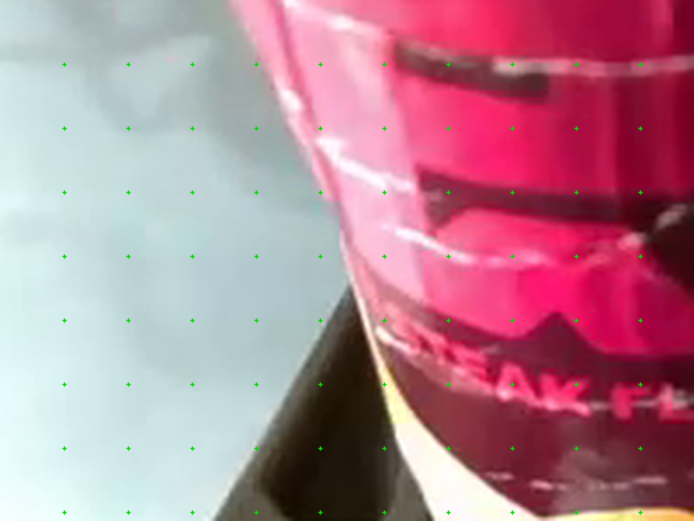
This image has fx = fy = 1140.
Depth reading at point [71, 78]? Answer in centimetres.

About 29.1 cm.

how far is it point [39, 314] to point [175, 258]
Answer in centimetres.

About 2.8 cm.

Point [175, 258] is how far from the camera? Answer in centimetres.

About 25.4 cm.

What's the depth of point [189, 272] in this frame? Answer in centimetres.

About 25.1 cm.

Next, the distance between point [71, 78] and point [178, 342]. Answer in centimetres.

About 8.3 cm.

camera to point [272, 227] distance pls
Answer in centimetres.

About 25.4 cm.

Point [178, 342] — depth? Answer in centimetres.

About 24.2 cm.

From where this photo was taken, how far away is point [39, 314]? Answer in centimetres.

About 25.2 cm.

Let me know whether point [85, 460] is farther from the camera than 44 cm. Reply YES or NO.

NO.

